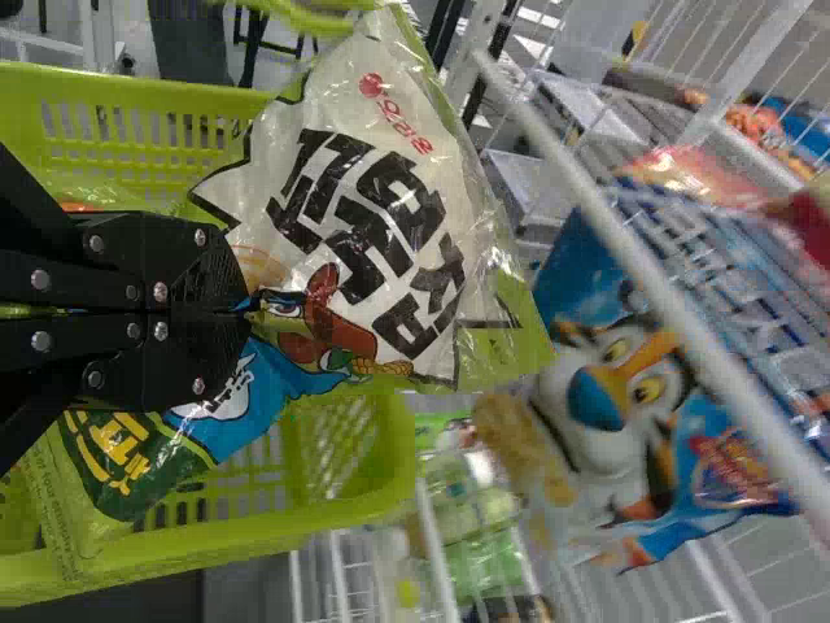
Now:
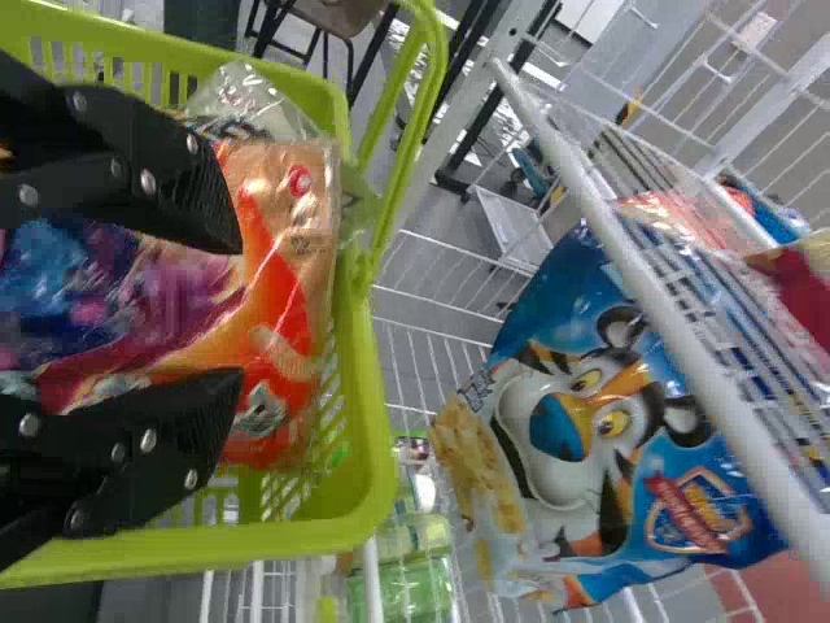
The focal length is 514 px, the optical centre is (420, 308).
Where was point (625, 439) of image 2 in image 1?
[662, 403]
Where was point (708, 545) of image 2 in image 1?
[757, 497]
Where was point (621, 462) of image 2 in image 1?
[661, 426]
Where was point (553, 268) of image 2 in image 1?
[568, 241]
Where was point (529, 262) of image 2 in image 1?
[553, 217]
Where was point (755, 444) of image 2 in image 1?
[765, 422]
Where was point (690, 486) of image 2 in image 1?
[732, 442]
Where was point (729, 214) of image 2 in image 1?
[742, 158]
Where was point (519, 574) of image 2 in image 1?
[578, 542]
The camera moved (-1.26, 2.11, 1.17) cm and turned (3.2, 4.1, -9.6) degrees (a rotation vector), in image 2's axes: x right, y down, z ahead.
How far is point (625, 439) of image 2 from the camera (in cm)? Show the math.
In image 1: (662, 403)
Lens distortion: small
Without the rotation = (662, 403) rotated by (-3.2, -4.1, 9.6) degrees = (601, 465)
Disparity in y = 465 - 439 = 26 px
Pixels from centre = 465 - 308 = 157 px
Depth = (focal length * move down - pixels from centre * move ahead) / disparity = (514 * 2.11 - 157 * 1.17) / 26 = (1084.54 - 183.69) / 26 = 900.85 / 26 = 34.6 cm
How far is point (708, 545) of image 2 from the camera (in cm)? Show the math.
In image 1: (757, 497)
Lens distortion: small
Without the rotation = (757, 497) rotated by (-3.2, -4.1, 9.6) degrees = (677, 572)
Disparity in x = 677 - 708 = -31 px
Pixels from centre = 677 - 420 = 257 px
Depth = (focal length * move right - pixels from centre * move ahead) / disparity = (514 * (-1.26) - 257 * 1.17) / (-31) = (-647.64 - 300.69) / (-31) = -948.33 / (-31) = 30.6 cm
